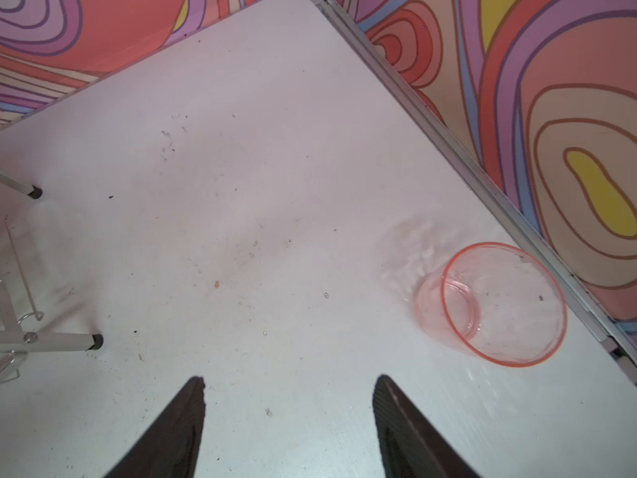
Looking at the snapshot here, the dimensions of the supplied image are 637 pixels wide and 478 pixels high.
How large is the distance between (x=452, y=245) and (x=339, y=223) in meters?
0.127

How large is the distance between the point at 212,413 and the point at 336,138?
13.18 inches

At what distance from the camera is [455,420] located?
0.883 feet

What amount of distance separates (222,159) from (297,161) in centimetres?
10.2

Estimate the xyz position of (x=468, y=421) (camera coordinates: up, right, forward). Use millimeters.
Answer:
(-159, 137, 269)

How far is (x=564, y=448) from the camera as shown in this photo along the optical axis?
0.876 ft

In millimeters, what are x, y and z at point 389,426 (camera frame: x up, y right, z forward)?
(-52, 20, 82)

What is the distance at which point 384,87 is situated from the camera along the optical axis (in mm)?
387

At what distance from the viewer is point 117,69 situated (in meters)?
0.412

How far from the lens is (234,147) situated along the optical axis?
0.354m

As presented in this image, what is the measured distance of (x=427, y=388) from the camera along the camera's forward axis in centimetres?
27.6

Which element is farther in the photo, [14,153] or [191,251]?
[14,153]

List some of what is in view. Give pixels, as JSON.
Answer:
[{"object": "aluminium rail", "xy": [455, 152]}, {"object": "clear pinkish cup", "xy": [497, 306]}]

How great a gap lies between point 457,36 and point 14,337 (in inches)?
20.94

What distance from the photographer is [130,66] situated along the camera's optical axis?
40.0 cm

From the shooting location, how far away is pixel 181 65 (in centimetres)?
39.8

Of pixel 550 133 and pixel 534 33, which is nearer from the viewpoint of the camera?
pixel 534 33

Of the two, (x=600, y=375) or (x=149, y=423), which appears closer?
(x=149, y=423)
